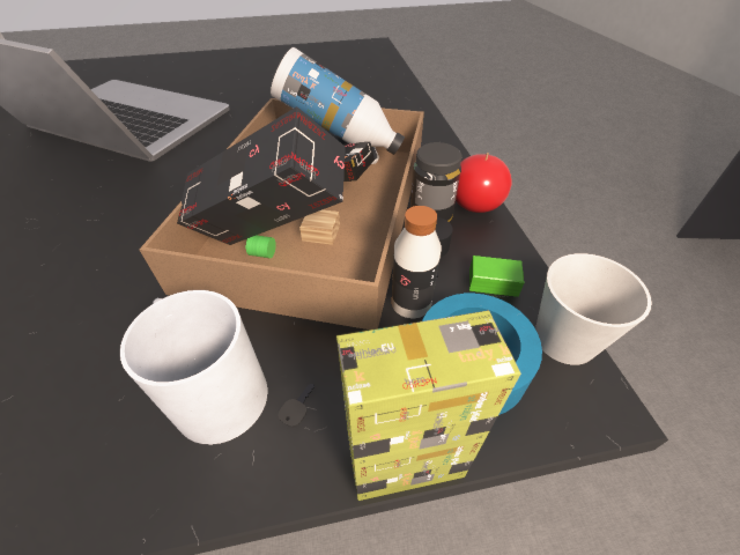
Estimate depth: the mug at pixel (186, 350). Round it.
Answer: About 38 cm.
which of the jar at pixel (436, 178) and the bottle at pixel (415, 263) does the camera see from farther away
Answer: The jar.
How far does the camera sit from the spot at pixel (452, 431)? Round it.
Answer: About 26 cm.
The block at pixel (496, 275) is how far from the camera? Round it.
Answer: About 46 cm.
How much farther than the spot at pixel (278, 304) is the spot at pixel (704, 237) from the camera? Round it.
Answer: About 132 cm.
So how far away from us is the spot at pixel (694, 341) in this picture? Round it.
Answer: About 141 cm.
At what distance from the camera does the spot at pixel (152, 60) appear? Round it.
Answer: About 100 cm.
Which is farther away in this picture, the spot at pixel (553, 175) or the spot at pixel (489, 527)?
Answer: The spot at pixel (553, 175).
